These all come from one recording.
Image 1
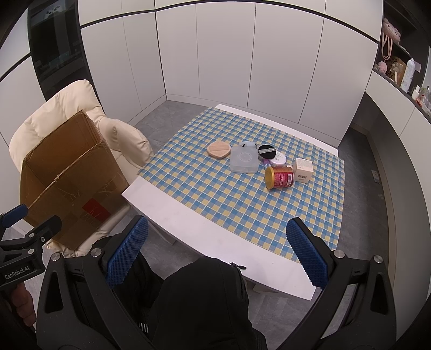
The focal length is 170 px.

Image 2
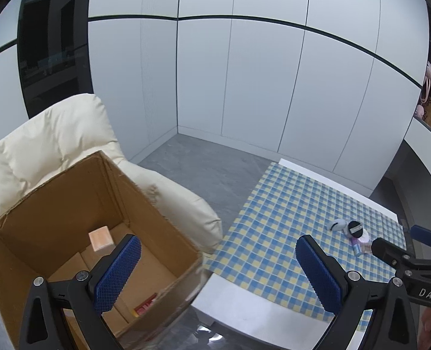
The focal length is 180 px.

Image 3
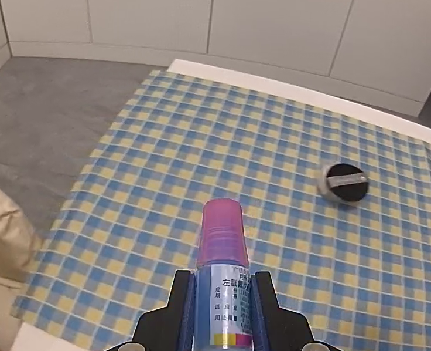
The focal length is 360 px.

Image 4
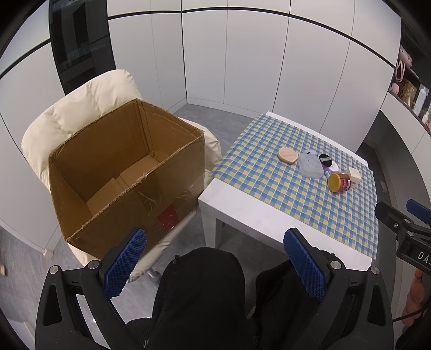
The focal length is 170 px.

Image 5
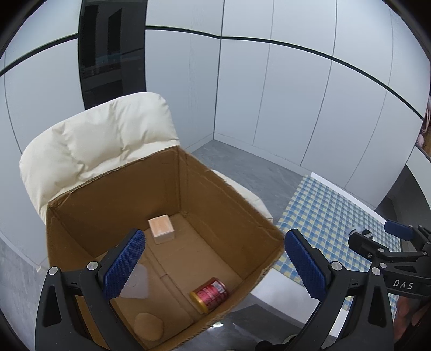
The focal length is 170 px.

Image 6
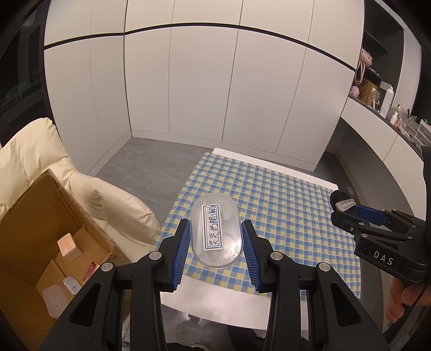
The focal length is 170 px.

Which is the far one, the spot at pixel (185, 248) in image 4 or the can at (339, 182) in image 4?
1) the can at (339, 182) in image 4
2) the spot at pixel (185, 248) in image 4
2
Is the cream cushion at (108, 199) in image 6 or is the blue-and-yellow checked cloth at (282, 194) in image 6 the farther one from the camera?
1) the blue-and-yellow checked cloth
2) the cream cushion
1
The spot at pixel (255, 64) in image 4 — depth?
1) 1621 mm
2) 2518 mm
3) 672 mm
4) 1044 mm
4
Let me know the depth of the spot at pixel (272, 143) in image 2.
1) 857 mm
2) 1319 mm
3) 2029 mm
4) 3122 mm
2
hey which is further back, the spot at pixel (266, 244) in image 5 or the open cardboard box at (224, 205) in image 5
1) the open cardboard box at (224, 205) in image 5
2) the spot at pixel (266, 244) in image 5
1
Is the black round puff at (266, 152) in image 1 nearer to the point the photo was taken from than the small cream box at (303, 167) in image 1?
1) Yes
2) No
2
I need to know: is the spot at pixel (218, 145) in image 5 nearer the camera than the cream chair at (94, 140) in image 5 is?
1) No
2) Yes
1
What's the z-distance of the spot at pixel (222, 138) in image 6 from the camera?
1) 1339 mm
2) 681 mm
1
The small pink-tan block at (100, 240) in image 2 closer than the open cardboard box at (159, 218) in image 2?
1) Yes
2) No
2
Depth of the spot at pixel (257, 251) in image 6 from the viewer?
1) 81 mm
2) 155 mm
1
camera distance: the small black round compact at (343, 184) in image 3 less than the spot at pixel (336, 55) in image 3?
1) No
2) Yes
2
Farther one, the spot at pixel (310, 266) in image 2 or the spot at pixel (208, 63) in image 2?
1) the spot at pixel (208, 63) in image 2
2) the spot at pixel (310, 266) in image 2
1
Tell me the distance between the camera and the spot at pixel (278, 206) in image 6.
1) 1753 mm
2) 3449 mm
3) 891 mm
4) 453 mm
4
